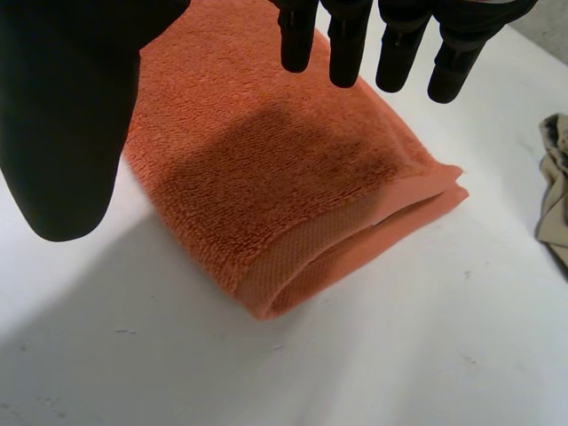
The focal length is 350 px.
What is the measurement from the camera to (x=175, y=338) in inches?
5.52

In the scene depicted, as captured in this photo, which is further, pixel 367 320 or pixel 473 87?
pixel 473 87

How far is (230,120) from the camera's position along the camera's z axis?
204 millimetres

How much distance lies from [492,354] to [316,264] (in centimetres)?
11.2

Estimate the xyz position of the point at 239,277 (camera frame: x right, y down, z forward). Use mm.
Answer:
(-18, 29, 151)

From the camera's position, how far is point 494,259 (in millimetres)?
231

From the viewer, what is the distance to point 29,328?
0.127 metres

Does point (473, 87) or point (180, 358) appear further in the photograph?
point (473, 87)

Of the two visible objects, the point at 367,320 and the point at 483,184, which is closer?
the point at 367,320

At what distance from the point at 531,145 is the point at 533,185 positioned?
66 mm

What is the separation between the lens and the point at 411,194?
20.7cm

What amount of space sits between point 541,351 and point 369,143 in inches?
6.23

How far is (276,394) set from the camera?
0.142m

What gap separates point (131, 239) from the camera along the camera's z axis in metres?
0.153

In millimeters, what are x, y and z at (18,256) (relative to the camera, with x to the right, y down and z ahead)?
(-103, 18, 136)

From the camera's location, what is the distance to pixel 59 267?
0.139 meters

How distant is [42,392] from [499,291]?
0.786ft

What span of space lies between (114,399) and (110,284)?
0.043 metres

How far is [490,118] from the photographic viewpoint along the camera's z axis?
350mm

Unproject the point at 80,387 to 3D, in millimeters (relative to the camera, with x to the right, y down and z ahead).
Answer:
(-72, 63, 124)

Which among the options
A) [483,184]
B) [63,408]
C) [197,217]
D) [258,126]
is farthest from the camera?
[483,184]

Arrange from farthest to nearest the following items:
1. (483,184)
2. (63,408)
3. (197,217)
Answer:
(483,184) > (197,217) > (63,408)

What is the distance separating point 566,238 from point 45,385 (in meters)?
0.320
